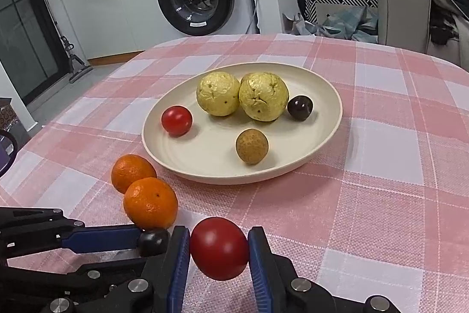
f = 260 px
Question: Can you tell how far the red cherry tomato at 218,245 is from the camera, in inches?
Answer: The depth is 4.4 inches.

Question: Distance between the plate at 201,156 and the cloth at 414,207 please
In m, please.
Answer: Close to 0.187 metres.

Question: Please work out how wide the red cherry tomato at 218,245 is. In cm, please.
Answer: I'd say 2.6 centimetres.

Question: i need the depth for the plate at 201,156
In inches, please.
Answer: It's roughly 9.5 inches from the lens.

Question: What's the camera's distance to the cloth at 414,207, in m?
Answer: Close to 0.156 metres.

